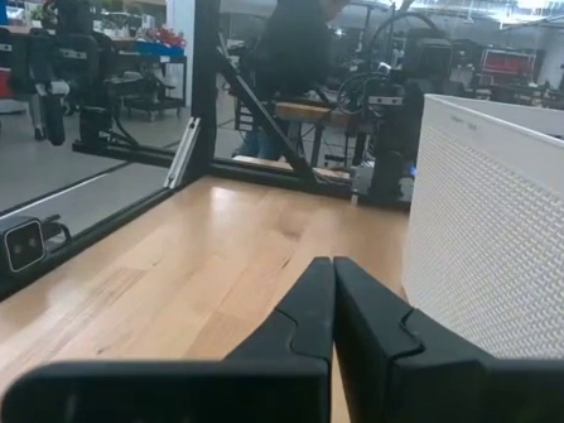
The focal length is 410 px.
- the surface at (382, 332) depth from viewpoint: 6.7 cm.
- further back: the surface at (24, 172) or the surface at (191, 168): The surface at (24, 172).
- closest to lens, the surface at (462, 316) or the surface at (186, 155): The surface at (462, 316).
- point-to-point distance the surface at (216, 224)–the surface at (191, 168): 22.6 cm.
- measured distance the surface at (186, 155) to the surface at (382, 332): 71.5 cm.
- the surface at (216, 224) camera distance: 59.4 cm.
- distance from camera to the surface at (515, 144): 22.9 cm.
